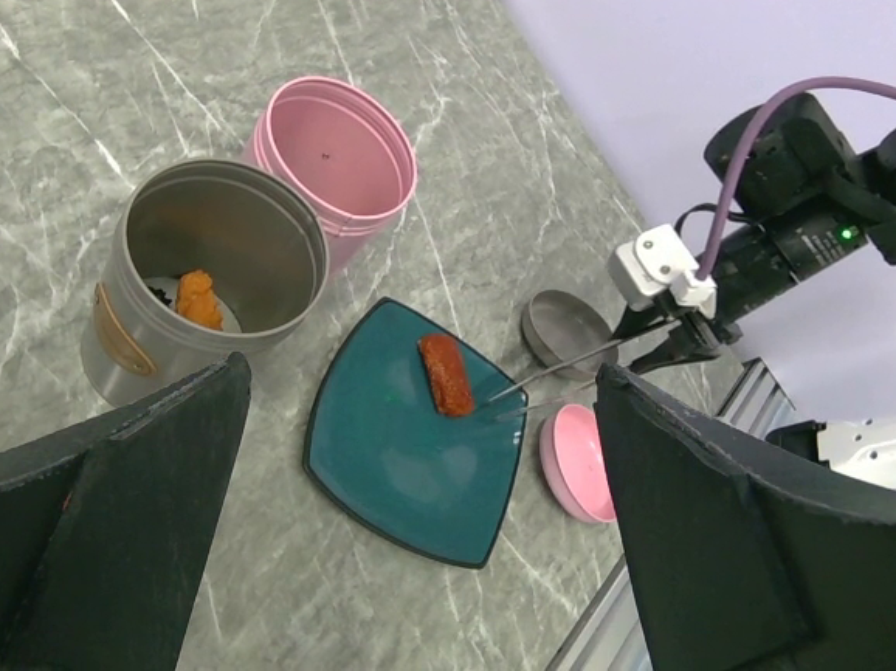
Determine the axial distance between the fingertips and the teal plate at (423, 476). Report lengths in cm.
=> approximately 11.8 cm
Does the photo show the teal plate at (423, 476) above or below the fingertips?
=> below
